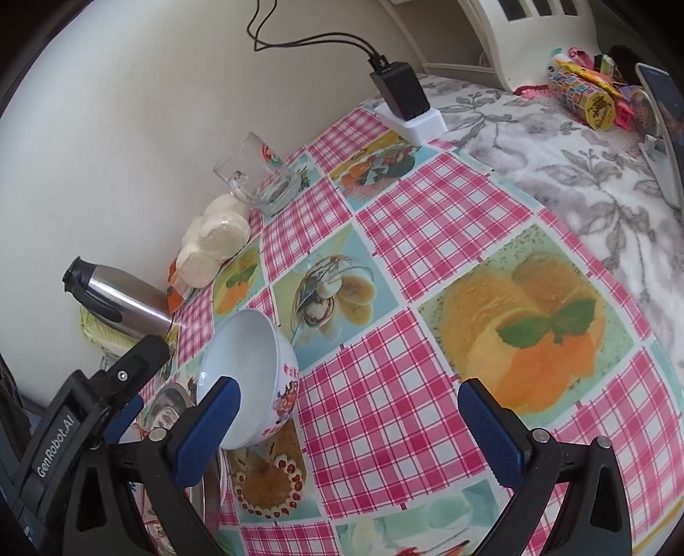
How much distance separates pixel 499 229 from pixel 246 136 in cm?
33.0

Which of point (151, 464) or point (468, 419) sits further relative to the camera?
point (468, 419)

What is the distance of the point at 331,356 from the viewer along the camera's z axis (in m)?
0.205

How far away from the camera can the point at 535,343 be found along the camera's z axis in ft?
0.407

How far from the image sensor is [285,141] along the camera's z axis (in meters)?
0.453

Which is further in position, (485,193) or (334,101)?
(334,101)

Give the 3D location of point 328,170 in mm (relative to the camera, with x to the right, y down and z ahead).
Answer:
(-26, -185, 336)

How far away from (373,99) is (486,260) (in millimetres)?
405

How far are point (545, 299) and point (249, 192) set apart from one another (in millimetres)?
334

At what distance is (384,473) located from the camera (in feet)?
0.464

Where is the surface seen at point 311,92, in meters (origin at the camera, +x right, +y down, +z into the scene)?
(-0.070, -0.408, 0.388)

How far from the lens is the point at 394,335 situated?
180mm

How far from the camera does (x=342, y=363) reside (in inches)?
7.69

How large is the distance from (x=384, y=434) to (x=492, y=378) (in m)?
0.076

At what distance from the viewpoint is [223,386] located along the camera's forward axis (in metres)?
0.096

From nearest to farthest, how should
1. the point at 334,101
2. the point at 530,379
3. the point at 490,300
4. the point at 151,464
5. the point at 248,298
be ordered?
the point at 151,464 → the point at 530,379 → the point at 490,300 → the point at 248,298 → the point at 334,101

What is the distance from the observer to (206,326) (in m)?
0.347

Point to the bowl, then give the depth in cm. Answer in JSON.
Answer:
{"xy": [244, 372], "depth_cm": 21.6}
